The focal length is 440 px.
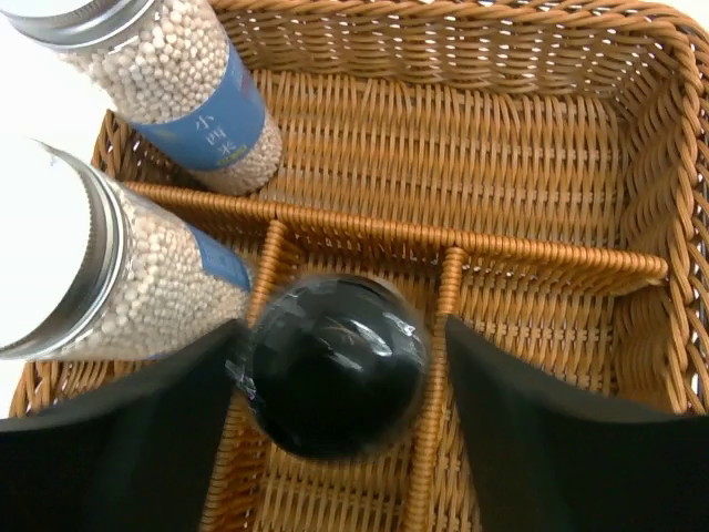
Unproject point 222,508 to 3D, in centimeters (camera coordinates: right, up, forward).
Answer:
(-5.8, -10.3, 18.6)

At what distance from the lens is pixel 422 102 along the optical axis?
0.863 ft

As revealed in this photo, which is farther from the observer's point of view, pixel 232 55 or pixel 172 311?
pixel 232 55

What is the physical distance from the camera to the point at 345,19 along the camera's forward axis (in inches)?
9.17

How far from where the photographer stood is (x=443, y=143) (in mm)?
255

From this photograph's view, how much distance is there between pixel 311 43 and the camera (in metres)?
0.253

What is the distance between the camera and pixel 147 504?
0.253ft

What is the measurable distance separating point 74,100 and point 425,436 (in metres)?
0.324

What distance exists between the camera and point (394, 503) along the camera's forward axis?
0.220 meters

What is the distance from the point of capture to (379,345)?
11.2cm

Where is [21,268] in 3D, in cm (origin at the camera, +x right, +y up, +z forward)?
(-7.9, 0.0, 10.2)

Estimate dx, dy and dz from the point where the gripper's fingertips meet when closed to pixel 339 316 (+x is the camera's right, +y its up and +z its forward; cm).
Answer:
(0.1, 0.7, -3.6)

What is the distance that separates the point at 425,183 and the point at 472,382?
17.1cm

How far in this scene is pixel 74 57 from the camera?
0.463 feet

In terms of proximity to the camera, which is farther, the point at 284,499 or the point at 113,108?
the point at 284,499

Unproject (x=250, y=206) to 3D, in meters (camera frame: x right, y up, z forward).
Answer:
(-0.050, 0.030, 0.205)

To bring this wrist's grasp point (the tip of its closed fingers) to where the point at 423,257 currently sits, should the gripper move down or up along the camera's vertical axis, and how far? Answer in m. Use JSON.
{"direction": "up", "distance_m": 0.025}

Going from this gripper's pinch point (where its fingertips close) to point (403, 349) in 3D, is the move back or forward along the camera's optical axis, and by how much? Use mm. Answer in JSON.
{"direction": "back", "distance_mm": 33}

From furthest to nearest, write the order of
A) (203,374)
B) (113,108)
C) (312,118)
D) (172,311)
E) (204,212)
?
1. (312,118)
2. (204,212)
3. (113,108)
4. (172,311)
5. (203,374)

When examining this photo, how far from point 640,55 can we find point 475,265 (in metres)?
0.132

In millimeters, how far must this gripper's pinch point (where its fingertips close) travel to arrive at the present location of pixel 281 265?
75

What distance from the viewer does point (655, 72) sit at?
0.690 feet

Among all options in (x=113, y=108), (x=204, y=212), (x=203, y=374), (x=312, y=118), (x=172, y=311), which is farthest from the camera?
(x=312, y=118)

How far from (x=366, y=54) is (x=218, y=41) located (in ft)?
0.345

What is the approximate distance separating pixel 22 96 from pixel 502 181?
34.1 centimetres

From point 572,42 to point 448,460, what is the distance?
0.725 ft
